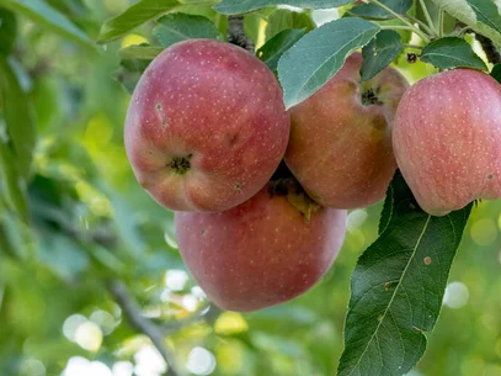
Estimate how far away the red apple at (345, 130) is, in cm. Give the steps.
Endpoints: (352, 53), (351, 210)
Real size ≈ 7.1 cm
Size in pixels = √((352 - 351)² + (210 - 53)²) = 157 px
Focal length ≈ 2500 px
Depth = focal length · real size / size in pixels = 2500 · 7.1 / 157 = 113.1 cm
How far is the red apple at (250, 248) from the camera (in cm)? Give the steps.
Endpoints: (175, 235), (344, 235)
Real size ≈ 7.9 cm
Size in pixels = 344 - 175 = 169 px
Depth = focal length · real size / size in pixels = 2500 · 7.9 / 169 = 116.9 cm
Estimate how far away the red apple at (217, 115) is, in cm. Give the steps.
Endpoints: (206, 39), (206, 211)
Real size ≈ 7.7 cm
Size in pixels = 211 - 39 = 172 px
Depth = focal length · real size / size in pixels = 2500 · 7.7 / 172 = 111.9 cm
